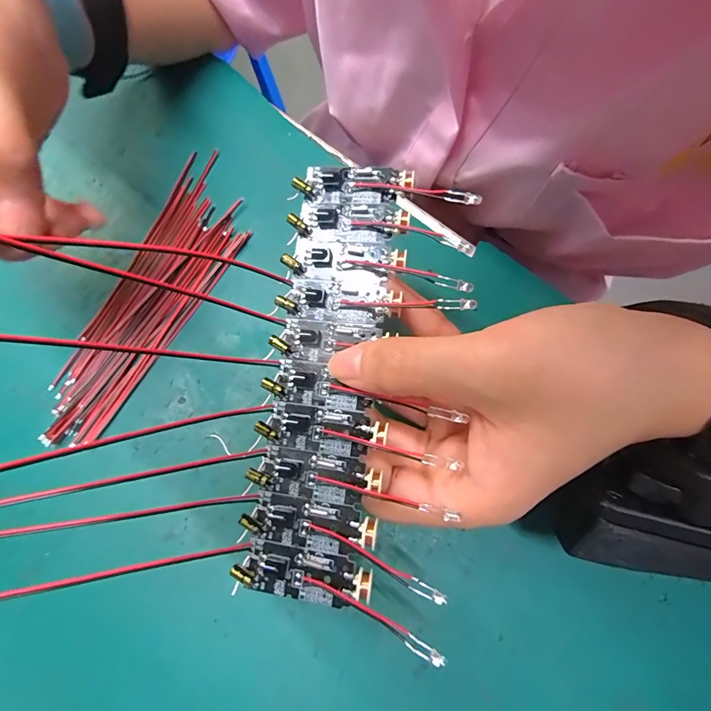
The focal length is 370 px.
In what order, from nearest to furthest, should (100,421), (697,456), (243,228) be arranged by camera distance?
(697,456)
(100,421)
(243,228)

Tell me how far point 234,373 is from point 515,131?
177 millimetres

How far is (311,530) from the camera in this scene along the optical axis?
0.13 metres

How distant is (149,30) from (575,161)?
25.0 cm

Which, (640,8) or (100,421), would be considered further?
(100,421)

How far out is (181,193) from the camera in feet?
0.74

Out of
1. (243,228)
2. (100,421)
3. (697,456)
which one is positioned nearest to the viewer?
(697,456)

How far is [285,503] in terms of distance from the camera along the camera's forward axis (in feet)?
0.42

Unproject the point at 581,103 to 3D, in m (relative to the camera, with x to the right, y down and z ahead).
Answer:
(0.087, -0.097, 0.144)

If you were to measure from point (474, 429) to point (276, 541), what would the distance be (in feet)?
0.25

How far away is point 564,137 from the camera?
0.15 metres

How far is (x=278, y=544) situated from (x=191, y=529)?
0.198 ft

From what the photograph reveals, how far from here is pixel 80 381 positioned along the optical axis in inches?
7.20

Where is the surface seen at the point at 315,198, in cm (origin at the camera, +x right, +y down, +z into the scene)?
(-1.6, -6.2, 14.9)

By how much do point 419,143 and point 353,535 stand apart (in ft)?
0.69

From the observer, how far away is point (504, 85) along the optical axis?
0.17m

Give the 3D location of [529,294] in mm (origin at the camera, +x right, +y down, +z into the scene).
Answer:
(65, -23, 139)

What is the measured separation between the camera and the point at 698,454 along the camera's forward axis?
4.20 inches

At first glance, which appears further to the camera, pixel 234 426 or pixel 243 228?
pixel 243 228

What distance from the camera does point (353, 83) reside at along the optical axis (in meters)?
0.21

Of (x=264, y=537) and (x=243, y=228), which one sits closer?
(x=264, y=537)

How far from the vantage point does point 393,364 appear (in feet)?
0.36
